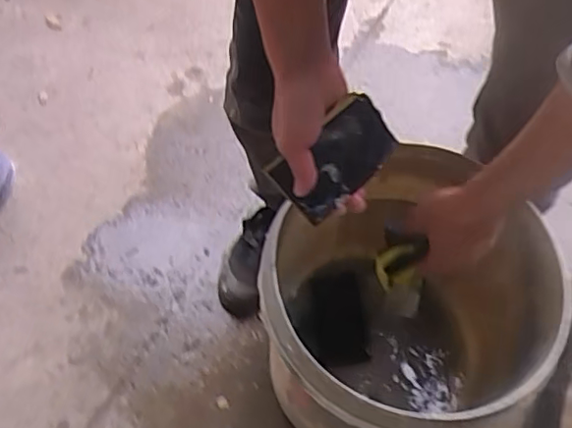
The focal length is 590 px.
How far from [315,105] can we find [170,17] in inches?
34.12

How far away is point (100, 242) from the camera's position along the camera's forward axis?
98.1cm

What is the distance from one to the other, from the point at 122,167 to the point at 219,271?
270mm

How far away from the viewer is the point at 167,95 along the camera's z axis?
1145 millimetres

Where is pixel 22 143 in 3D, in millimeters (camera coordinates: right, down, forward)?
(-467, -124, 1052)

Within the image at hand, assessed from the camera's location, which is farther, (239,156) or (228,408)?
(239,156)

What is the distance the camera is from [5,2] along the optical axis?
1.235m

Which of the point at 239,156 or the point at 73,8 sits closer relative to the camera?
the point at 239,156

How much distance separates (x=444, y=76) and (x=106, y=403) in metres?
0.888

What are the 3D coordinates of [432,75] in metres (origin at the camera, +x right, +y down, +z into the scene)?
(0.302, -0.286, 1.222)

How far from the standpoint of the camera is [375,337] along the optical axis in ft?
2.689

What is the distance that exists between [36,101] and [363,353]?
75.9 cm

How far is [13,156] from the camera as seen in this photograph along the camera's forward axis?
1.033m

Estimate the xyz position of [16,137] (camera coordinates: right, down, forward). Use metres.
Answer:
(-0.477, -0.135, 1.050)

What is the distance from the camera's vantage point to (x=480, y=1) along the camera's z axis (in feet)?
4.344

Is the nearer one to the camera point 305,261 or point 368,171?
point 368,171

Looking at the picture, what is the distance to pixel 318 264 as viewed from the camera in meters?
0.859

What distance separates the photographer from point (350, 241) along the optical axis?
2.771ft

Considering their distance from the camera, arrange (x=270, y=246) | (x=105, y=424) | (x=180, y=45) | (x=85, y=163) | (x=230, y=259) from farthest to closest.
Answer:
1. (x=180, y=45)
2. (x=85, y=163)
3. (x=230, y=259)
4. (x=105, y=424)
5. (x=270, y=246)

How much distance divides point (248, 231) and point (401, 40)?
58.7 cm

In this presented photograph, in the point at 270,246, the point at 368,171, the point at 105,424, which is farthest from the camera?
the point at 105,424

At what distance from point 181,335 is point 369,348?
292mm

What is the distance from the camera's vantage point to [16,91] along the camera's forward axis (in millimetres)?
1115
